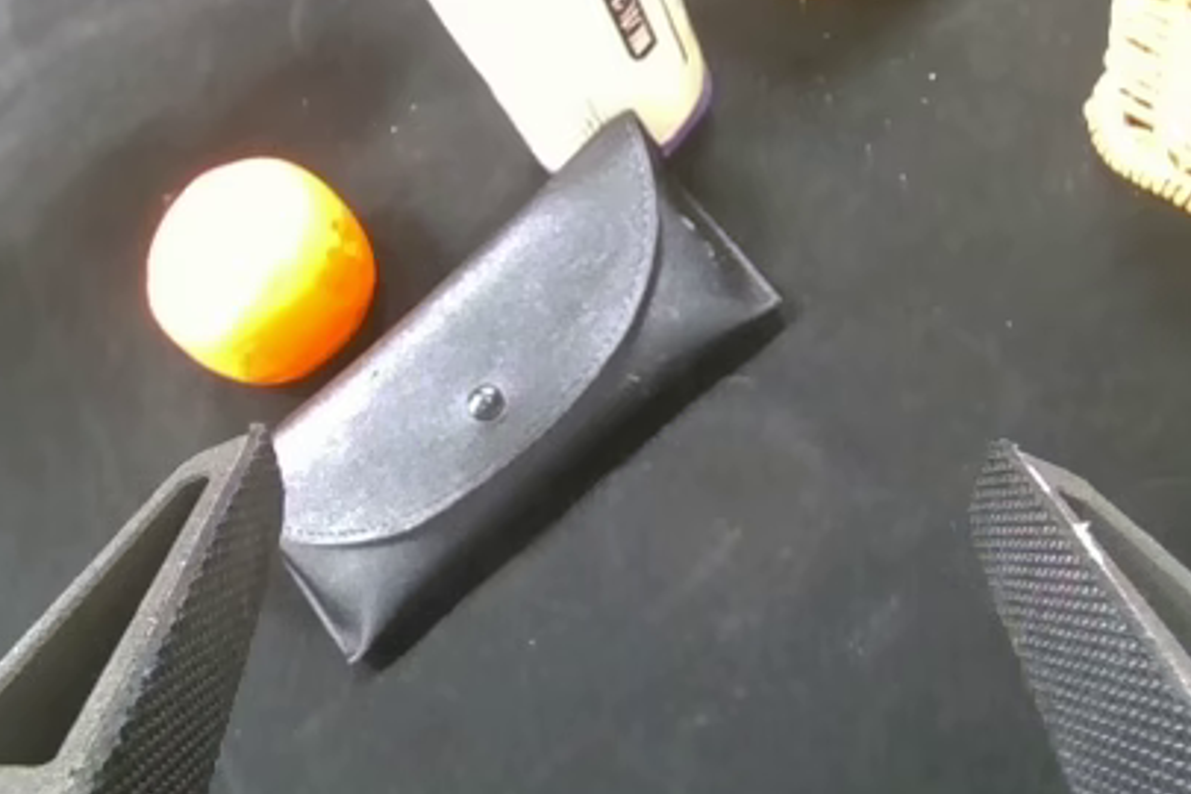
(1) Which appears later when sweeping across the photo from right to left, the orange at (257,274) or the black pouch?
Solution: the orange
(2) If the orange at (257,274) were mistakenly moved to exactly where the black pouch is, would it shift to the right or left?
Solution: right
